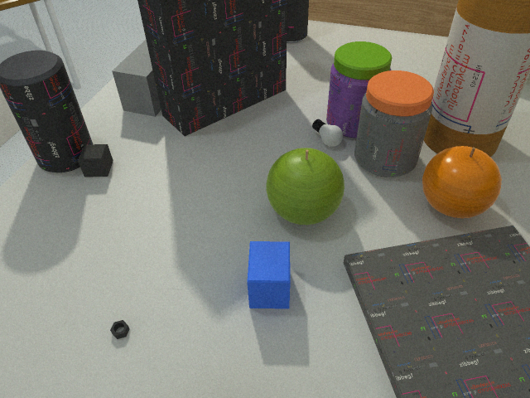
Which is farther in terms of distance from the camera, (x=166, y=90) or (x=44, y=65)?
(x=166, y=90)

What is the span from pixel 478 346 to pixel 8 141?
2.044 meters

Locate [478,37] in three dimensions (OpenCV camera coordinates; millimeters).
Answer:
(203, -153, 438)

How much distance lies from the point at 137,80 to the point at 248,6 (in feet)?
0.539

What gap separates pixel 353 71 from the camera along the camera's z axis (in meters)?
0.503

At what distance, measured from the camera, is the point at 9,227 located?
476 mm

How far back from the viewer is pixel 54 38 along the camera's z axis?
2.588 m

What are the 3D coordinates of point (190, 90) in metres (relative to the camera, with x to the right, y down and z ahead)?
(-0.088, -0.127, 0.541)

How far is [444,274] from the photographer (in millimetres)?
410

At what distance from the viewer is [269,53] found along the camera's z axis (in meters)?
0.587

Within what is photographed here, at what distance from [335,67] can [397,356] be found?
31.7cm

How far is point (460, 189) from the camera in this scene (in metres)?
0.429

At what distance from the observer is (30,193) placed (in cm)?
51.1

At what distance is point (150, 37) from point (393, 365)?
41.7 cm

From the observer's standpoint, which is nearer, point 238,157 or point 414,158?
point 414,158

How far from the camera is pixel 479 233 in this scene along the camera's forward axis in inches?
17.41

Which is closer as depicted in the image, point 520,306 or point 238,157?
point 520,306
